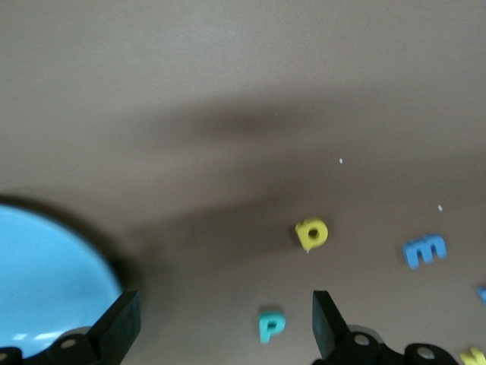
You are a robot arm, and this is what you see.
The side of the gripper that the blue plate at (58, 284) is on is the left.
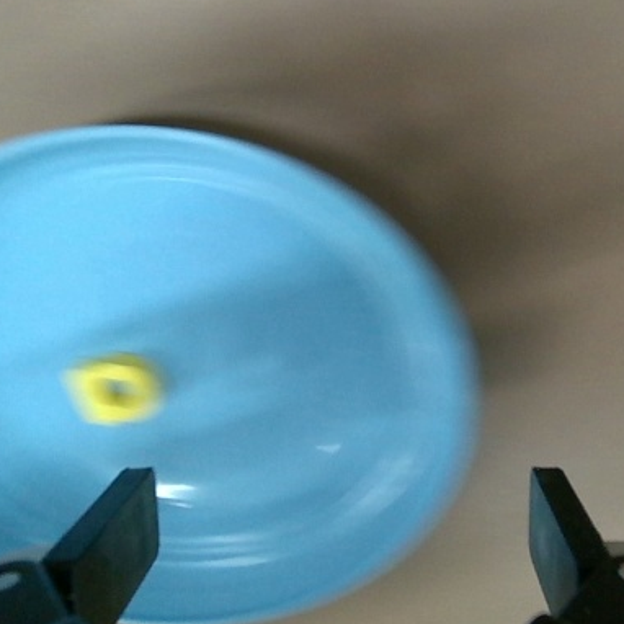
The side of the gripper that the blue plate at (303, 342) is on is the left.
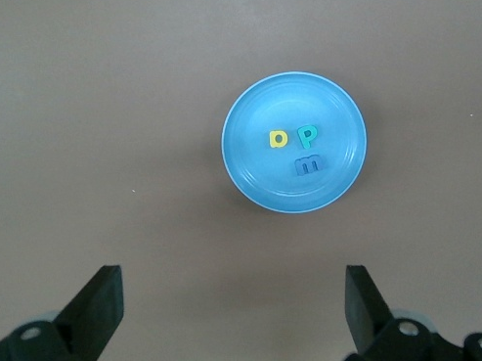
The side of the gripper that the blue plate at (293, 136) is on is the right.
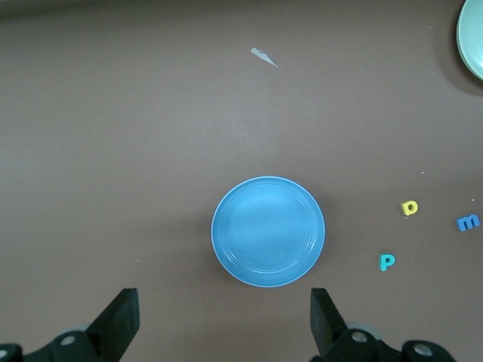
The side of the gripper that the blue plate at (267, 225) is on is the right.
